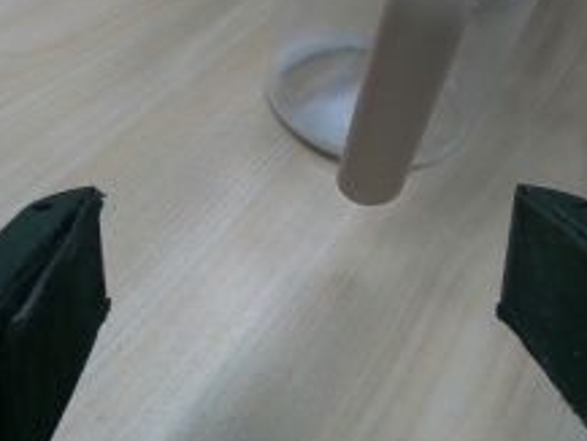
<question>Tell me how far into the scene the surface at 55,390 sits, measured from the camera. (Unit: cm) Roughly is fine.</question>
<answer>~8 centimetres.</answer>
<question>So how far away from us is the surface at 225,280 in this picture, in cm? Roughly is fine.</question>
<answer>~17 centimetres.</answer>
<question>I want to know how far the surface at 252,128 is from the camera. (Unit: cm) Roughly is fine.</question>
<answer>~21 centimetres.</answer>
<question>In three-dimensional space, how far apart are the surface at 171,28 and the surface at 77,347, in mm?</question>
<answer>~181 millimetres.</answer>
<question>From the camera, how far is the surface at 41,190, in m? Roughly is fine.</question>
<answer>~0.18 metres.</answer>
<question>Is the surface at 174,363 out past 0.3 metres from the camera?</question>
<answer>No.</answer>
